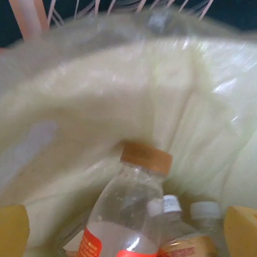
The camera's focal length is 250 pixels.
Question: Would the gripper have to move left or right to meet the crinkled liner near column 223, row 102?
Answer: right

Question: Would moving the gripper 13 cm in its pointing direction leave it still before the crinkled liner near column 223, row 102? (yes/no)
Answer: no

